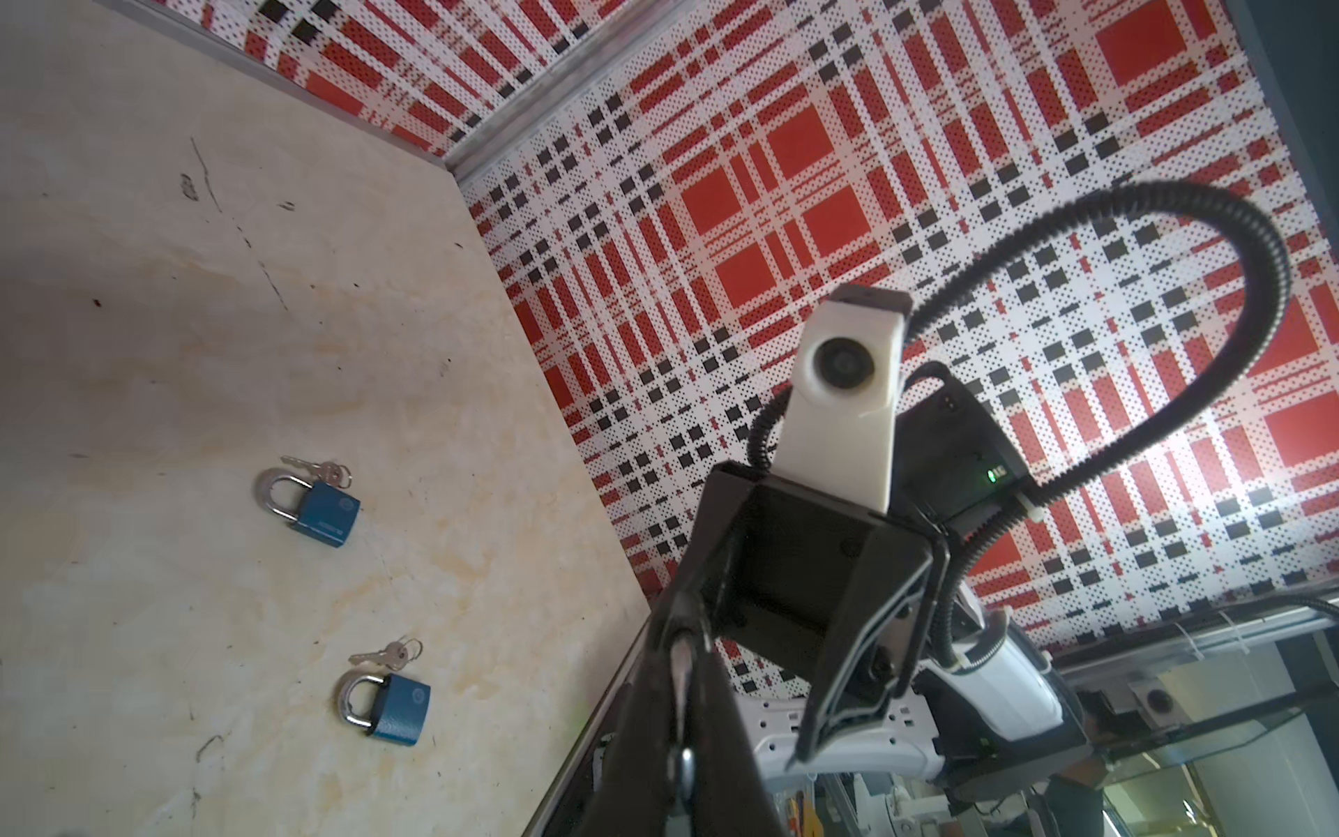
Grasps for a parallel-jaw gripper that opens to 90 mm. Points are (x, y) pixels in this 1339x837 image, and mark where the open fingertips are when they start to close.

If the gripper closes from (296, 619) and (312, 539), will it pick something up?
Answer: No

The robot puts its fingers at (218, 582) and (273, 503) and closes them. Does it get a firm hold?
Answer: No

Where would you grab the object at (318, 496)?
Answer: [[287, 545], [322, 475]]

